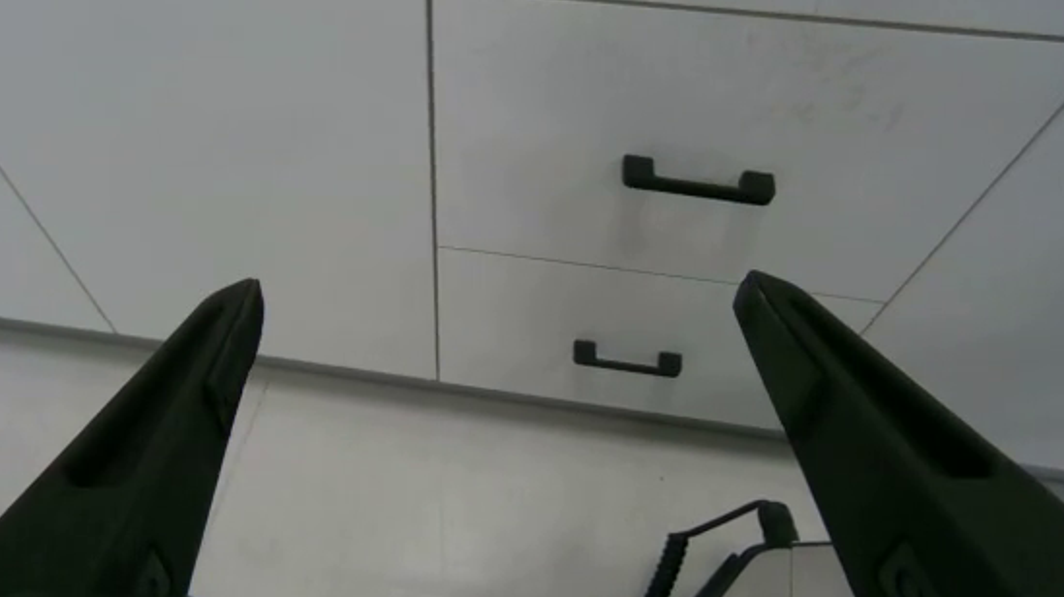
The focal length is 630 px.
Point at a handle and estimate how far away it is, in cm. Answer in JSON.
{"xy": [756, 183], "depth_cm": 41.5}
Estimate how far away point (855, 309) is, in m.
0.509
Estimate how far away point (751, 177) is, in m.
0.416
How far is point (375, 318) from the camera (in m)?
0.623
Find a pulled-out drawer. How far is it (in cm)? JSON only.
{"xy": [876, 115], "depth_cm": 37.2}
